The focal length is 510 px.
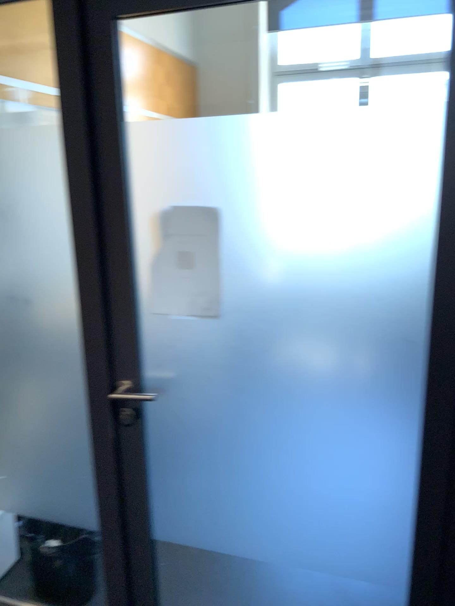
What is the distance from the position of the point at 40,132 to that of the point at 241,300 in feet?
2.33

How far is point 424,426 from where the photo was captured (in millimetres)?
1229

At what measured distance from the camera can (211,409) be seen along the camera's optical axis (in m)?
1.43

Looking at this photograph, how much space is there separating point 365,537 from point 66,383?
0.96 meters

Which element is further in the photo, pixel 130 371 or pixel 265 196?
pixel 130 371

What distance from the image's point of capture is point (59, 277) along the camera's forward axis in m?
1.47

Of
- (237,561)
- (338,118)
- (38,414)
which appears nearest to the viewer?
(338,118)

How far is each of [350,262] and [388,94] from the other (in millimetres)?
377

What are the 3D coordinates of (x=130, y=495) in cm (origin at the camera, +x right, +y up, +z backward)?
(-30, -61, -156)

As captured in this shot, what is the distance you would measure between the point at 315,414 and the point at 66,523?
1.01 meters

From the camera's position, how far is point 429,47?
3.42ft

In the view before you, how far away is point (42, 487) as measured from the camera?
1696 millimetres

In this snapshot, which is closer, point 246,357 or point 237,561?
point 246,357

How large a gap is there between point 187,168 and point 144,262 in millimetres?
282

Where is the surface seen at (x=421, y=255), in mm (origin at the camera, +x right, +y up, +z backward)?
(444, 93, -1155)

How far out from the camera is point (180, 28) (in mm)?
4477

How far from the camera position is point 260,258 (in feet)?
4.20

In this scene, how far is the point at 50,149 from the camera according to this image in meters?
1.38

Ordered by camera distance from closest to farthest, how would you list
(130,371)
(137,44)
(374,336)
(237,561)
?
(374,336), (130,371), (237,561), (137,44)

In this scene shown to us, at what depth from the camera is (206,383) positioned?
4.64 ft

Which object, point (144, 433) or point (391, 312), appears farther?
point (144, 433)

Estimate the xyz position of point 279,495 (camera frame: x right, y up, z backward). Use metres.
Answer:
(0.15, -0.56, -1.42)

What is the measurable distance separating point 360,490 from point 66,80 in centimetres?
130
